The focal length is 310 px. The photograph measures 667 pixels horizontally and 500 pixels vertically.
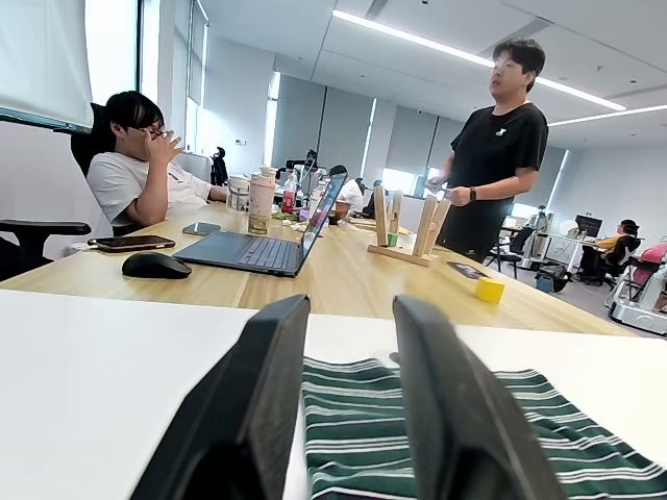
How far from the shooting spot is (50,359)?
0.259 m

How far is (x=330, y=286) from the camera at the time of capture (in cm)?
57.1

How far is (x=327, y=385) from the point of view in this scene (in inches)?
11.23

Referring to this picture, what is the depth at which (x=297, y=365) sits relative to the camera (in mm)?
84

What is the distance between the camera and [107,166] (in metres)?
1.012

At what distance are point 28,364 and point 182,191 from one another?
1.116 m

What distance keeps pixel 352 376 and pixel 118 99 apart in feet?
4.200

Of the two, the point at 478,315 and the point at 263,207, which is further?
the point at 263,207

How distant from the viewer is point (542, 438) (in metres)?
0.277

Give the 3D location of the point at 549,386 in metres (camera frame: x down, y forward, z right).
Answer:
(0.131, 0.359, 0.237)

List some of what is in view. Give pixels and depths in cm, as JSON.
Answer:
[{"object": "wooden desk", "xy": [314, 275], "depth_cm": 61.8}, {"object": "shirt", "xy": [354, 418], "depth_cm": 25.4}]

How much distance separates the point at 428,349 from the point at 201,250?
625 millimetres

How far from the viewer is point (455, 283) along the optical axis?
75.6 centimetres

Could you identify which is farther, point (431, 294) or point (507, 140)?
point (507, 140)

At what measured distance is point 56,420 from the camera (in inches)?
8.20

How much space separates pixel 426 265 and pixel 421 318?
84.5 centimetres

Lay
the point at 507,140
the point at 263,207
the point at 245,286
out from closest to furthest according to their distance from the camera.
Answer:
the point at 245,286
the point at 263,207
the point at 507,140

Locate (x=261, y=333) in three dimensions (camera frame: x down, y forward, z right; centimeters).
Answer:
(1.4, 7.2, -1.8)
